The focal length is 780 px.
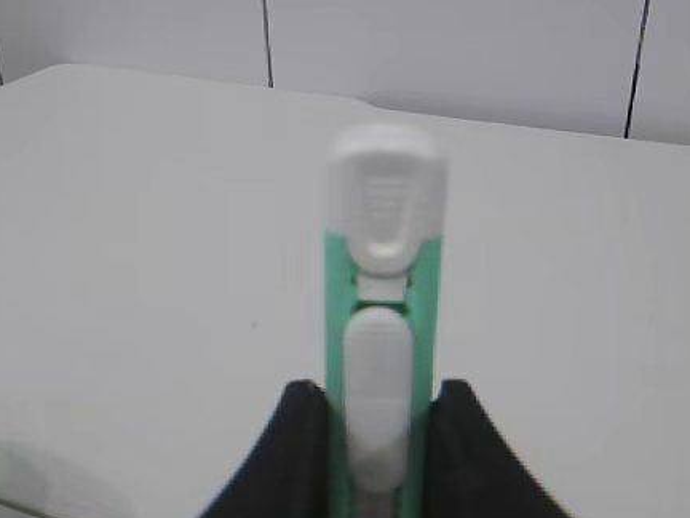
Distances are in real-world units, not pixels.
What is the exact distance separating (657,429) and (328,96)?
0.590m

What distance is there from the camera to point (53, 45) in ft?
3.393

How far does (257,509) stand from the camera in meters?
0.083

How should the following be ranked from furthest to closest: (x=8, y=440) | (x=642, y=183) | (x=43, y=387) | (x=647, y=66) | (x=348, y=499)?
1. (x=647, y=66)
2. (x=642, y=183)
3. (x=43, y=387)
4. (x=8, y=440)
5. (x=348, y=499)

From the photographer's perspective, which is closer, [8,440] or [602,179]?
[8,440]

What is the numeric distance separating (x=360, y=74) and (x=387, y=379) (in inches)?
31.96

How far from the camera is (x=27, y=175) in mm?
729

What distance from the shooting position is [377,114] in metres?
0.848

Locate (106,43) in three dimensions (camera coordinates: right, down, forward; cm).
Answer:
(-29.9, -27.0, 99.7)

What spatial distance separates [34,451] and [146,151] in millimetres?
409

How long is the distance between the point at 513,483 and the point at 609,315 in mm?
441

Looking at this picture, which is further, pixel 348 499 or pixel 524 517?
pixel 348 499

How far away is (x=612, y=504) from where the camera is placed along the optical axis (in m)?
0.368

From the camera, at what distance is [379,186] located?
0.302 feet

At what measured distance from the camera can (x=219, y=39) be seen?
3.043 feet

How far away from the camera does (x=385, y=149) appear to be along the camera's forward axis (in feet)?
0.297

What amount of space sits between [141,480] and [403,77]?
1.921 feet

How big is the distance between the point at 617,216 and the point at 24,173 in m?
0.524

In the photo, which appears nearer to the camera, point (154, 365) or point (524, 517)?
point (524, 517)

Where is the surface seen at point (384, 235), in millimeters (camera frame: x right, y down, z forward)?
(5, -3, 94)

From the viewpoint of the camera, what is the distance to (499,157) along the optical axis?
0.732 metres

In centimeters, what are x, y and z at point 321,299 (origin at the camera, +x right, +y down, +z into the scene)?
(-1.5, 2.7, 52.9)

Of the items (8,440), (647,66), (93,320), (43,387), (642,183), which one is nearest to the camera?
(8,440)
